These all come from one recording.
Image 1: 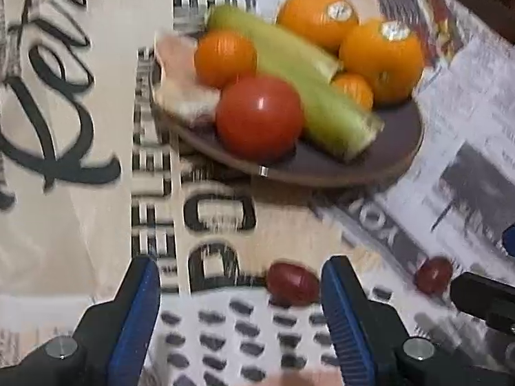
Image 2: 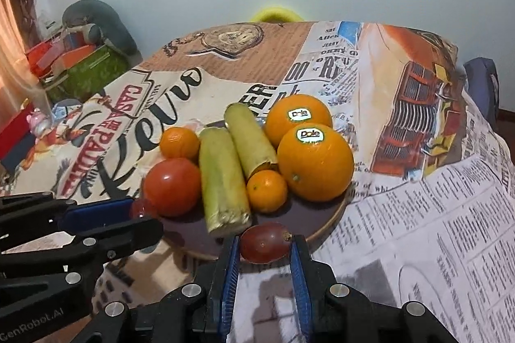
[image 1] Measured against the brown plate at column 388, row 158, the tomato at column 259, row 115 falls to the left in the image.
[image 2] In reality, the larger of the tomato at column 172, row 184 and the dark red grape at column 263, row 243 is the tomato.
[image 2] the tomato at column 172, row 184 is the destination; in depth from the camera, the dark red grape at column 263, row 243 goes farther
